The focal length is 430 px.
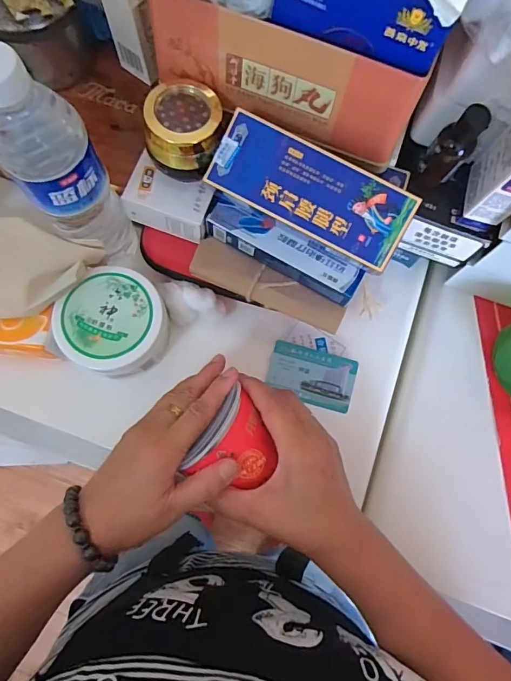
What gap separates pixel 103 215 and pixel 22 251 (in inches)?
3.01

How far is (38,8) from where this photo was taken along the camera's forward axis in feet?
1.164

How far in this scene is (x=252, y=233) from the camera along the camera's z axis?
0.362 m

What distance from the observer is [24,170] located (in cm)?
28.2

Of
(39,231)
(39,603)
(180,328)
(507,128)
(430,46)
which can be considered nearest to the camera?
(430,46)

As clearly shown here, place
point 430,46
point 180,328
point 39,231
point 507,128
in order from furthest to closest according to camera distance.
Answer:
point 180,328
point 39,231
point 507,128
point 430,46

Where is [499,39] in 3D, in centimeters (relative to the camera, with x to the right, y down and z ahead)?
(15.8, -19.5, 27.8)

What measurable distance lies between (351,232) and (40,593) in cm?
33.6

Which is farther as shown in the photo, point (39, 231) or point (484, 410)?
point (484, 410)

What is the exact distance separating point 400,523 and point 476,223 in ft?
0.926

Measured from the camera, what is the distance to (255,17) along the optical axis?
28.7 cm

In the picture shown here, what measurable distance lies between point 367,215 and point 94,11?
32.9cm

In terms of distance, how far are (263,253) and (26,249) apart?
0.664 ft

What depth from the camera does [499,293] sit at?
1.460 feet

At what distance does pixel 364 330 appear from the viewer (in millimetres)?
434

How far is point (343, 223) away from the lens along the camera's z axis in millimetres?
321

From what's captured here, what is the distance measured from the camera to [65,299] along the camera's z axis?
1.234 ft

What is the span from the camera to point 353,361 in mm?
428

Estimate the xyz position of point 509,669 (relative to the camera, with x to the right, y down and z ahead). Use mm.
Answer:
(184, 239, 312)

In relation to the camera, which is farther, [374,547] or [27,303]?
[27,303]

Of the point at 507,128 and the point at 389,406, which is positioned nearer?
the point at 507,128

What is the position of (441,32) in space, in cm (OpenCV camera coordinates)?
(11.2, -18.6, 25.9)

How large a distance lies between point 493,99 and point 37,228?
1.251 feet
